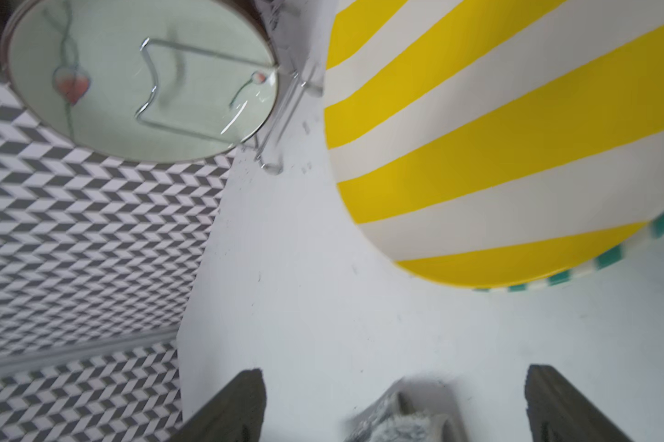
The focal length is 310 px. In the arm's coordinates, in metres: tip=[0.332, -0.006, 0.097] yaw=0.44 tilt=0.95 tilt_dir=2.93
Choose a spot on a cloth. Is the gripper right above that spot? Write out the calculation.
Cloth: pixel (392, 438)
Going straight down, the gripper lands at: (490, 313)
Error right in the picture ≈ -0.057 m
Error up in the picture ≈ -0.079 m
Picture right, in the arm's axes = (cos(yaw), sin(yaw)) = (cos(0.44), sin(0.44)) = (0.905, 0.426)
Picture up, in the arm's axes = (-sin(yaw), cos(yaw)) = (-0.426, 0.905)
Move = error right · picture right + error up · picture up = -0.057 · (0.905, 0.426) + (-0.079) · (-0.426, 0.905) = (-0.018, -0.096) m
Target = tip + move = (0.332, -0.006) + (-0.018, -0.096) = (0.314, -0.102) m
Length of the move = √((-0.018)² + (-0.096)²) = 0.098 m
Lined up (within 0.02 m)? 0.098 ≥ 0.02, so no
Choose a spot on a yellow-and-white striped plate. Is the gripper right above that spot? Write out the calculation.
Yellow-and-white striped plate: pixel (532, 105)
Going straight down, the gripper lands at: (490, 313)
Error right in the picture ≈ 0.022 m
Error up in the picture ≈ 0.089 m
Picture right, in the arm's axes = (cos(yaw), sin(yaw)) = (cos(0.44), sin(0.44)) = (0.905, 0.426)
Picture up, in the arm's axes = (-sin(yaw), cos(yaw)) = (-0.426, 0.905)
Move = error right · picture right + error up · picture up = 0.022 · (0.905, 0.426) + 0.089 · (-0.426, 0.905) = (-0.018, 0.090) m
Target = tip + move = (0.332, -0.006) + (-0.018, 0.090) = (0.314, 0.084) m
Length of the move = √((-0.018)² + 0.090²) = 0.092 m
Lined up (within 0.02 m)? 0.092 ≥ 0.02, so no
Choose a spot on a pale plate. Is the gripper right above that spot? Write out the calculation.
Pale plate: pixel (139, 71)
Going straight down, the gripper lands at: (490, 313)
Error right in the picture ≈ -0.207 m
Error up in the picture ≈ 0.143 m
Picture right, in the arm's axes = (cos(yaw), sin(yaw)) = (cos(0.44), sin(0.44)) = (0.905, 0.426)
Picture up, in the arm's axes = (-sin(yaw), cos(yaw)) = (-0.426, 0.905)
Move = error right · picture right + error up · picture up = -0.207 · (0.905, 0.426) + 0.143 · (-0.426, 0.905) = (-0.248, 0.041) m
Target = tip + move = (0.332, -0.006) + (-0.248, 0.041) = (0.084, 0.035) m
Length of the move = √((-0.248)² + 0.041²) = 0.251 m
Lined up (within 0.02 m)? 0.251 ≥ 0.02, so no
